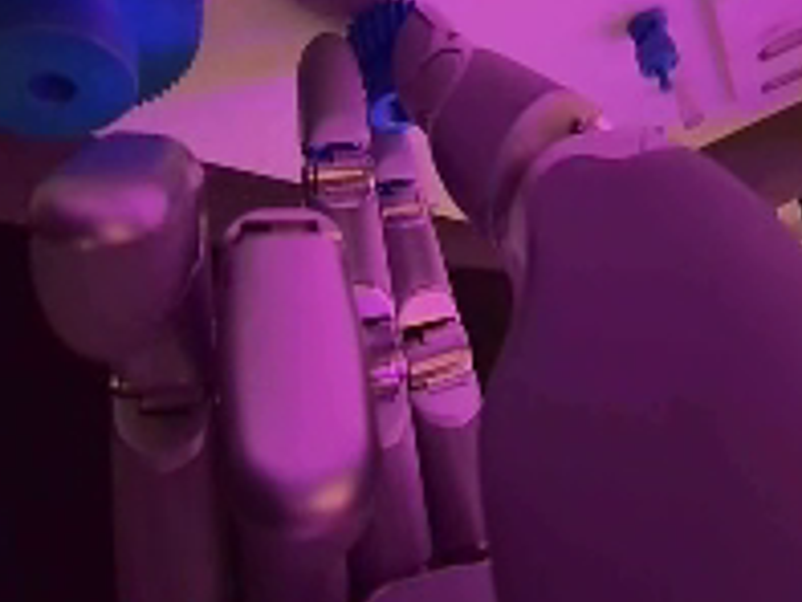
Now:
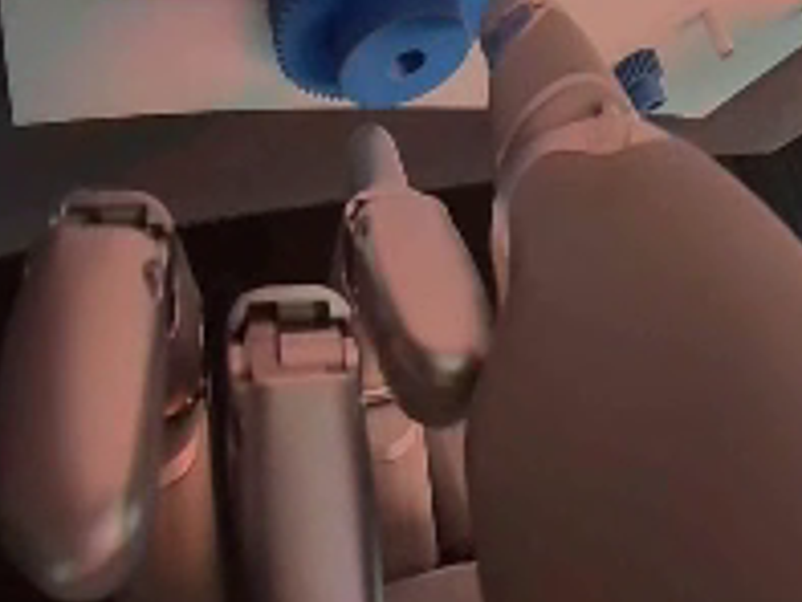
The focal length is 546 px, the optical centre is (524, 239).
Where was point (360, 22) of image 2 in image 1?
out of view
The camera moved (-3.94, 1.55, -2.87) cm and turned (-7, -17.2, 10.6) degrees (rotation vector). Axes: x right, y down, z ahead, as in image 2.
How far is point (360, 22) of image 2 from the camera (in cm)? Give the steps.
Match in image 1: out of view, so can't triangulate
Depth by eye ~ 11.6 cm
